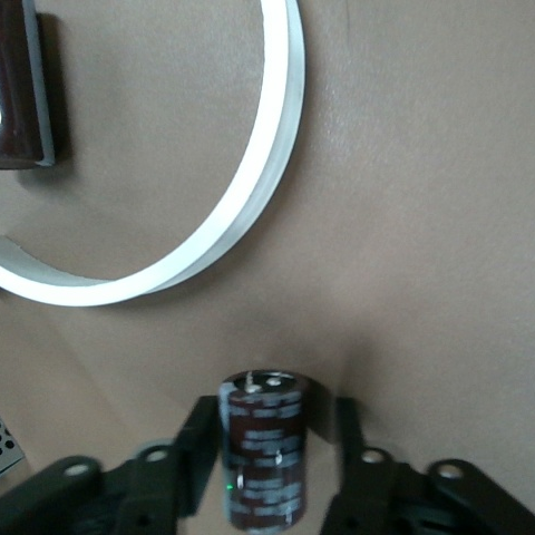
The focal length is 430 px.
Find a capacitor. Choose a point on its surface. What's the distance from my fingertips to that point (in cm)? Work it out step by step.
Where the fingertips would meet: at (275, 435), depth ≈ 16.4 cm
Capacitor: at (263, 450), depth ≈ 13.5 cm
Forward = object depth - fingertip depth = 13.5 - 16.4 = -2.9 cm
Right of the fingertips ≈ -0.2 cm
Down from the fingertips ≈ -0.6 cm
Distance = √(forward² + right² + down²) = √((-2.9)² + (-0.2)² + (-0.6)²) = 3.0 cm
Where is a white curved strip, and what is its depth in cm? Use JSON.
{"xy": [221, 240], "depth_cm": 14.0}
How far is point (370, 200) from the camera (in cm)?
14.6
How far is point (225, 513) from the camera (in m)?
0.14
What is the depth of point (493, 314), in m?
0.14
